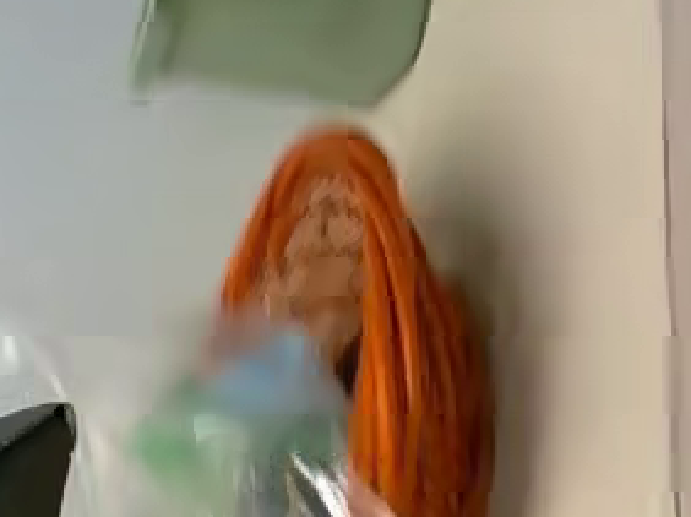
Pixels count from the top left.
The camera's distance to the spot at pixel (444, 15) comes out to 54.8 cm.
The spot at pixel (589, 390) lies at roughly 30.5 cm from the camera.
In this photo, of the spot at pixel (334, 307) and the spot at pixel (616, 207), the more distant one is the spot at pixel (334, 307).
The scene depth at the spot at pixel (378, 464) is 29.2 cm.
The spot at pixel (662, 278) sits 29.0 cm from the camera.
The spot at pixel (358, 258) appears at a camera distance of 39.8 cm.
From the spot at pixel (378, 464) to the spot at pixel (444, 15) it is 32.4 cm.
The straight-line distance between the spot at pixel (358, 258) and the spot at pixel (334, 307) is 4.5 cm.
